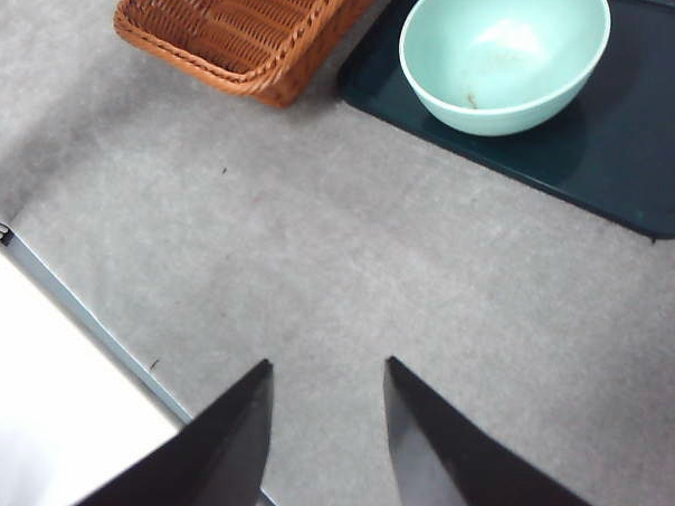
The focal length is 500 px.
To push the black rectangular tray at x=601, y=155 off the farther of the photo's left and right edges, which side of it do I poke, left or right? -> right
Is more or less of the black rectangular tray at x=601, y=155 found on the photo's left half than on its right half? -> less
